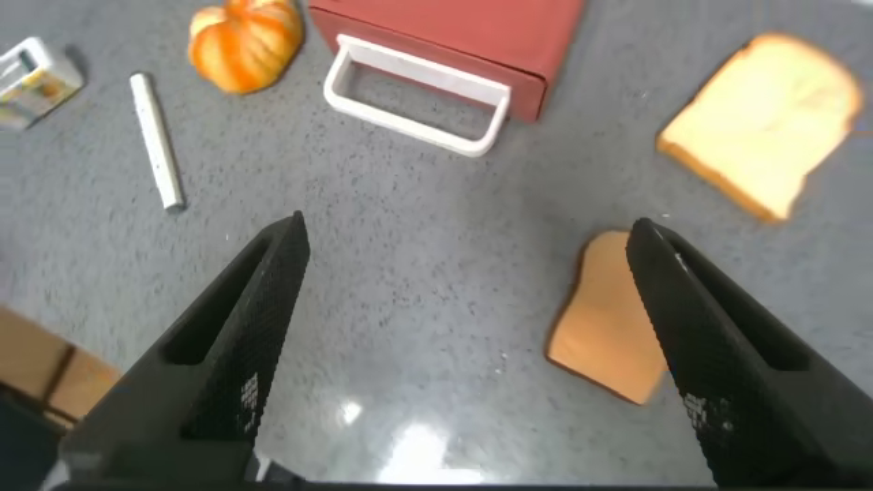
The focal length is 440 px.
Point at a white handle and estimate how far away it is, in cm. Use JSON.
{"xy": [480, 89], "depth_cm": 34.9}
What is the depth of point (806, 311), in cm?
33.7
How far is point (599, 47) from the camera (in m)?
0.395
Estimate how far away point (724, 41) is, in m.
0.383
